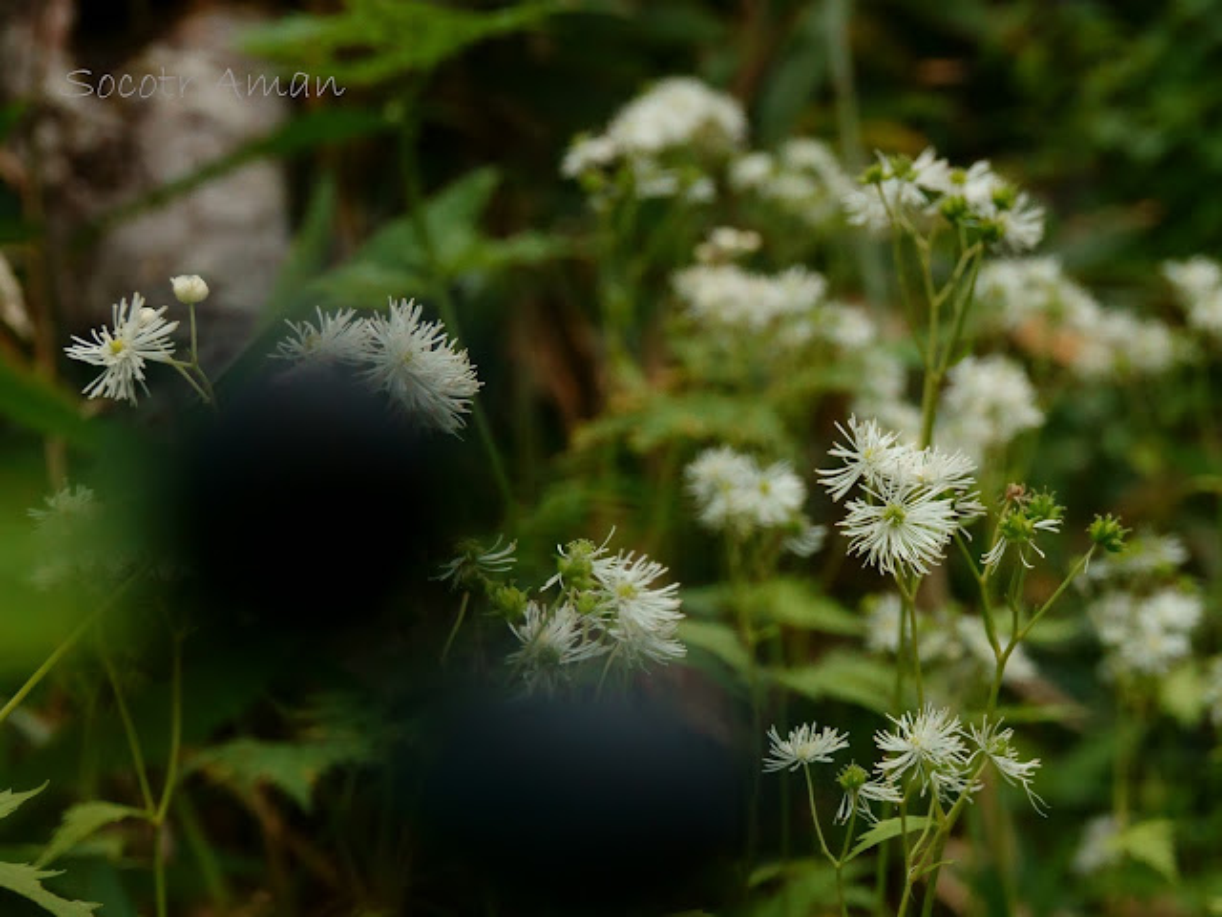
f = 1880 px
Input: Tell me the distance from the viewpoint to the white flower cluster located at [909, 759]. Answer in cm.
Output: 25.3 cm
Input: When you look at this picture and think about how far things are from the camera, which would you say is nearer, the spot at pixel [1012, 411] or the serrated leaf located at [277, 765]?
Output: The serrated leaf located at [277, 765]
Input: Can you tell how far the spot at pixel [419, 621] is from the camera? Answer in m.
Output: 0.257 m
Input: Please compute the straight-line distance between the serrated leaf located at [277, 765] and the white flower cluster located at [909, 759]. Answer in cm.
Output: 12.1 cm
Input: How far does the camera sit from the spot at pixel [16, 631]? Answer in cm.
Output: 27.3 cm
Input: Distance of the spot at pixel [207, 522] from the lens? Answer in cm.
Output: 24.4 cm
